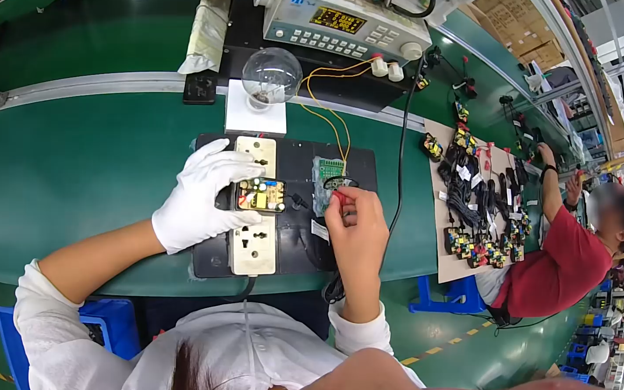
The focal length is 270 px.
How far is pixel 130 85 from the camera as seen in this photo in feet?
1.046

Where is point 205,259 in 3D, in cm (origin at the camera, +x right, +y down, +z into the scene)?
(-13.4, 8.0, 31.5)

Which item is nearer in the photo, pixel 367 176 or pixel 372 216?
pixel 372 216

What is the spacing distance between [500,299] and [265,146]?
1163mm

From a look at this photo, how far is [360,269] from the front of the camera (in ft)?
1.062

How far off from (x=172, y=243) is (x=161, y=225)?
0.080 feet

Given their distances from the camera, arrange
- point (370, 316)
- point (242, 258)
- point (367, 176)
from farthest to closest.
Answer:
point (367, 176), point (370, 316), point (242, 258)

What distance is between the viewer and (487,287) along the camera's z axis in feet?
3.215

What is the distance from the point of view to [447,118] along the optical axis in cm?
62.4

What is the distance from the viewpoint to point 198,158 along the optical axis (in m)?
0.306

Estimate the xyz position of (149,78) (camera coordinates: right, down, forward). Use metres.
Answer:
(-0.249, -0.186, 0.334)

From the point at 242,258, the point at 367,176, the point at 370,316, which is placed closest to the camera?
the point at 242,258

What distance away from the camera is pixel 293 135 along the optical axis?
390mm

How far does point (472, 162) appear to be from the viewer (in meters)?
0.590

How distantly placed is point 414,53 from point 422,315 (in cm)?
162.5

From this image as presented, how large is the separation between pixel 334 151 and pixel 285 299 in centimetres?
29.7

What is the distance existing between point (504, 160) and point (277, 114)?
0.752 metres

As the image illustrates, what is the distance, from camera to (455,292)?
1.511 metres

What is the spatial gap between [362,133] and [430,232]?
0.783 feet

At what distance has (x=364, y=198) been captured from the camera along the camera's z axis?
12.63 inches

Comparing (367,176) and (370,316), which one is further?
(367,176)

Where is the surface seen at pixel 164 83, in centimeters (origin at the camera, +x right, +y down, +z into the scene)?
(-22.6, -17.7, 34.6)
